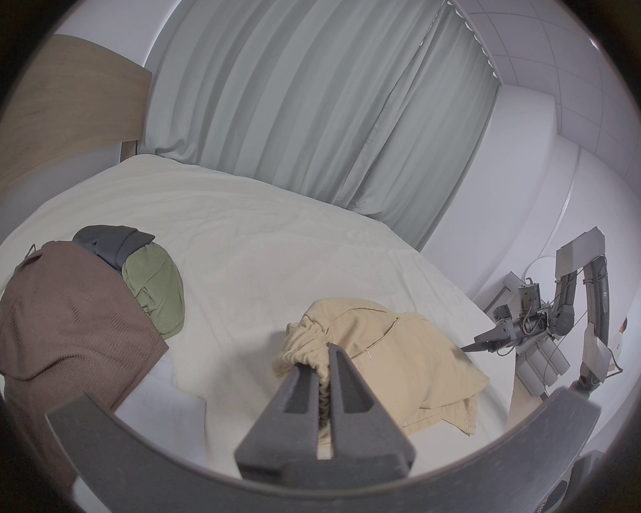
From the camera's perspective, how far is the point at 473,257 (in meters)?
1.512

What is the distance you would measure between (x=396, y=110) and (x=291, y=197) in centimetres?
100.0

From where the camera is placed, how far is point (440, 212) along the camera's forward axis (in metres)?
1.762

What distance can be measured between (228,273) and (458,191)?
2.329 m

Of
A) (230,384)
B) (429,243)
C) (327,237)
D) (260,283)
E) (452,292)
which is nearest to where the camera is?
(230,384)

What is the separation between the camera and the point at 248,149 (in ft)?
2.898

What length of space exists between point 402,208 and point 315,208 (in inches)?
40.86

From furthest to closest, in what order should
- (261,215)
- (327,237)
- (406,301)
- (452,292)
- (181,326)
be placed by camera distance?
(452,292) → (327,237) → (261,215) → (406,301) → (181,326)

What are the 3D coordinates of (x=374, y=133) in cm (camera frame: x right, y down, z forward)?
(38.3, -87.5, 104.0)

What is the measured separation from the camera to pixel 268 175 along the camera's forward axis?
1.032 m

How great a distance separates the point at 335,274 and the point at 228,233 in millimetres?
289

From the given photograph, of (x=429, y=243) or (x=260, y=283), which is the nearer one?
(x=260, y=283)

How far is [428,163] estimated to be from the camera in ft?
4.352

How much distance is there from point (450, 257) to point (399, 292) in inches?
67.84

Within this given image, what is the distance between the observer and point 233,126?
78.2cm

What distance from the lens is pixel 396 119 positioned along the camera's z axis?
0.999 metres

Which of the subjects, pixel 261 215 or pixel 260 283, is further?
pixel 261 215

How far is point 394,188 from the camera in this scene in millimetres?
1375

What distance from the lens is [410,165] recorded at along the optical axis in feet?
4.192

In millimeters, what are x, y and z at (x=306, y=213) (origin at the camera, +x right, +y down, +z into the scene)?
(-66, -203, 796)

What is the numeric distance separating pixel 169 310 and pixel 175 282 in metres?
0.046

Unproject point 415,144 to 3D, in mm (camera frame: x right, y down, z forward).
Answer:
(803, -949, 1192)

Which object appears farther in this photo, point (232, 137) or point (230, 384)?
point (232, 137)
